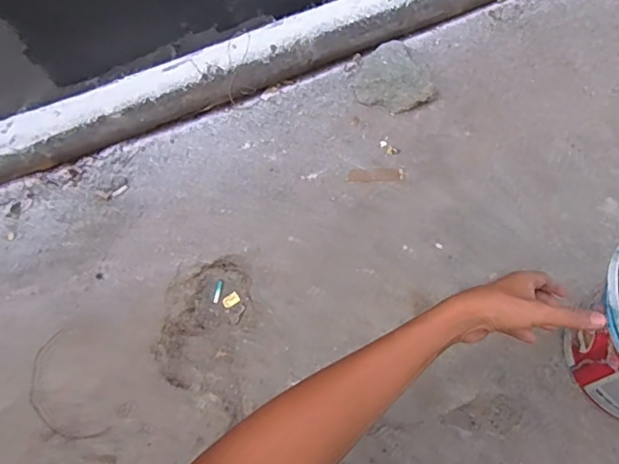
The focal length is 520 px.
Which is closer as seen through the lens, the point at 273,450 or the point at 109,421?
the point at 273,450

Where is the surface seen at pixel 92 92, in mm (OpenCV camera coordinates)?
(-329, -221, 860)

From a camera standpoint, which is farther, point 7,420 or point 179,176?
point 179,176

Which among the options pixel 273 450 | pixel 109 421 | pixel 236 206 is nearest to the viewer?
pixel 273 450

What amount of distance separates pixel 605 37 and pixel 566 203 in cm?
34.0

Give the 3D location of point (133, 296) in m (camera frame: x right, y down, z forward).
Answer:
(-0.241, 0.089, 0.798)

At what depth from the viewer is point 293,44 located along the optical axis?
2.722 ft

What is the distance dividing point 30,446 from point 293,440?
20.75 inches

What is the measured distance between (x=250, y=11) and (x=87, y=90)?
28.3 centimetres

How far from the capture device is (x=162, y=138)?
89.8 centimetres

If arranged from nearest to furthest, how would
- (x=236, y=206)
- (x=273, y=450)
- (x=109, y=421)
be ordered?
(x=273, y=450) < (x=109, y=421) < (x=236, y=206)

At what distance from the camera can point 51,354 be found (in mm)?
786

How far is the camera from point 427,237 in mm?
748

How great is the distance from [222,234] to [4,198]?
0.357 metres

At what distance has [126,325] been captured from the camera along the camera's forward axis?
0.783 metres

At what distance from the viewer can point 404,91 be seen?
810mm

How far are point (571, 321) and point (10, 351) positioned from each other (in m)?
0.728

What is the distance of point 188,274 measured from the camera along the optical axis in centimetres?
80.4

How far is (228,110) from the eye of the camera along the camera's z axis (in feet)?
2.940

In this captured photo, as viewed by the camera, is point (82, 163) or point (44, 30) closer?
point (44, 30)

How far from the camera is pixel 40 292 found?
2.707ft

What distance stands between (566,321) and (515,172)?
37.8 cm

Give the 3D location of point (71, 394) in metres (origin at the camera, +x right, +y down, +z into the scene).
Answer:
(-0.303, 0.210, 0.759)
